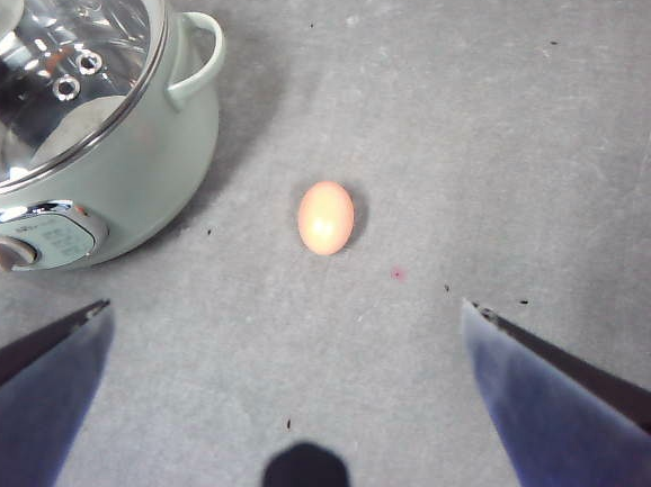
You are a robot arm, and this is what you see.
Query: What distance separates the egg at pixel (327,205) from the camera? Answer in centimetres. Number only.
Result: 37.7
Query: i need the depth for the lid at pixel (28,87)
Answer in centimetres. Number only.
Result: 45.3
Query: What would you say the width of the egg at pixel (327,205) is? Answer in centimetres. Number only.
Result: 4.2
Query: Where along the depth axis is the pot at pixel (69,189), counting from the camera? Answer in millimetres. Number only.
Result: 322
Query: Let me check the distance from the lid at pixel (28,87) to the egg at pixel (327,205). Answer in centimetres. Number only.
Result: 29.1
